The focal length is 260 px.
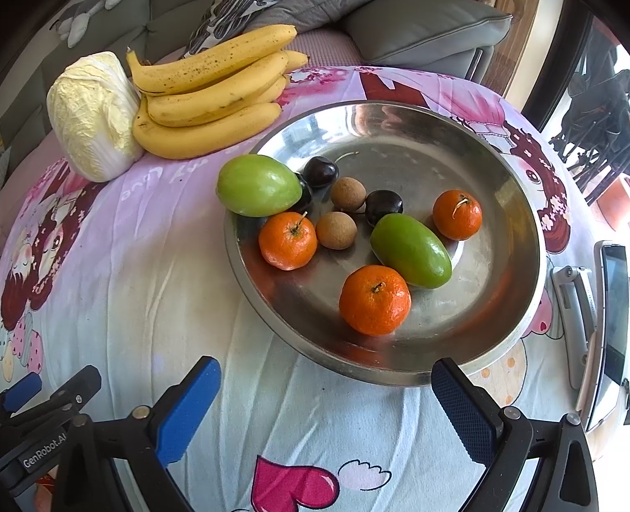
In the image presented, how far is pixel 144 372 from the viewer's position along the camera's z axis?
13.8 cm

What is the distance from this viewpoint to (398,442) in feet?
0.366

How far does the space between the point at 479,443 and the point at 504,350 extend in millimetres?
77

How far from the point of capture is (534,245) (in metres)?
0.136

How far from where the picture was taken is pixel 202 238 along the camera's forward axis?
0.185m

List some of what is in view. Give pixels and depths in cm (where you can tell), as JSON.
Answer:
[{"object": "green fruit", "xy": [257, 185], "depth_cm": 13.6}, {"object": "grey sofa", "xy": [423, 29]}]

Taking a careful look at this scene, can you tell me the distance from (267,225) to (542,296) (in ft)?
0.726

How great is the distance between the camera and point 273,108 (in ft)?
0.794

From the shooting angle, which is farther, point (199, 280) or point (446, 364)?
point (199, 280)

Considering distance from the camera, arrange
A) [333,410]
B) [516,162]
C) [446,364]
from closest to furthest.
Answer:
1. [446,364]
2. [333,410]
3. [516,162]

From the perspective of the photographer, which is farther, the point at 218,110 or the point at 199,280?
the point at 218,110

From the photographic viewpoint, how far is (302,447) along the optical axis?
0.375 feet

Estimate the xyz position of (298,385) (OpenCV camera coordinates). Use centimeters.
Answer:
(-1.0, 7.5, 13.4)

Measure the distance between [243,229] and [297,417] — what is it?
0.392 feet

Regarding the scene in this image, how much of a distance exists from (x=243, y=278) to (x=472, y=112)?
13.62 inches

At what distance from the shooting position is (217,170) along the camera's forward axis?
220 mm

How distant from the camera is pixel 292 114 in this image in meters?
0.255

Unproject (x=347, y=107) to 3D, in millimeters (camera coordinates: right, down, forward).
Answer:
(28, -138, 205)
